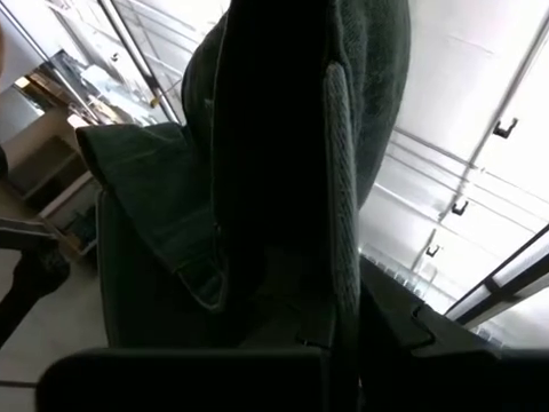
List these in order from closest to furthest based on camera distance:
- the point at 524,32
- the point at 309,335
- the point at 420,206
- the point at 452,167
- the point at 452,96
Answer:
the point at 309,335, the point at 524,32, the point at 452,96, the point at 452,167, the point at 420,206

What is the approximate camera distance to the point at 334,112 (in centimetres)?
8.7

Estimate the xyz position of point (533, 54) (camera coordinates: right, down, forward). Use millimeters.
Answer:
(1346, -788, 1804)

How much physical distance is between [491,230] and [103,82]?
4.717 meters

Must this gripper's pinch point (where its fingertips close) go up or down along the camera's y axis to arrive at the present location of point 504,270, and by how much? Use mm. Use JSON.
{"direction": "down", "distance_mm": 326}

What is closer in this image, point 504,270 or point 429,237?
point 504,270

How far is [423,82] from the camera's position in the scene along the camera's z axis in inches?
95.76

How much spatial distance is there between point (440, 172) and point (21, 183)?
5.268 meters

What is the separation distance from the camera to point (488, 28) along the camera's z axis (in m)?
1.868

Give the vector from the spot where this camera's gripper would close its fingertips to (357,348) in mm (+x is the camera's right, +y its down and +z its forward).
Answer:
(0, 13, -26)

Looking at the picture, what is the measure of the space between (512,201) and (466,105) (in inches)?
35.25

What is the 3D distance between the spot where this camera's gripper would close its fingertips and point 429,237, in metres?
3.959

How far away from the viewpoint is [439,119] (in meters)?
2.571

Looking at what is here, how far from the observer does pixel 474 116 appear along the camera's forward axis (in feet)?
7.670

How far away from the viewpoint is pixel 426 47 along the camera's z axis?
2.214m

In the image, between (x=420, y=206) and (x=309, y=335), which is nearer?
(x=309, y=335)

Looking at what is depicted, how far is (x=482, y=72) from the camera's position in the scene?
2077 mm

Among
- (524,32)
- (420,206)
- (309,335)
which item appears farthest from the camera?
(420,206)

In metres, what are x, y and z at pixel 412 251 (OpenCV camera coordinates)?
(1.594, 0.522, 4.131)

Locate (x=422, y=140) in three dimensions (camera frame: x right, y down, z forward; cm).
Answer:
(117.7, -52.1, 283.8)

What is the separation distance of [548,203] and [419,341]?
3049 mm

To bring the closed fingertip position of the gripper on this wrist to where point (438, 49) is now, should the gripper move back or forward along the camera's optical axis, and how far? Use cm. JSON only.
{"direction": "forward", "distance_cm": 205.8}

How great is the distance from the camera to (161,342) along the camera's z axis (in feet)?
0.511

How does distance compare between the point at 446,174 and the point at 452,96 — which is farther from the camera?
the point at 446,174

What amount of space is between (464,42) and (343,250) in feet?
7.900

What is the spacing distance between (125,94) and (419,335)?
5.263m

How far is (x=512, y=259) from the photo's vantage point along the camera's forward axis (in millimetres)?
1773
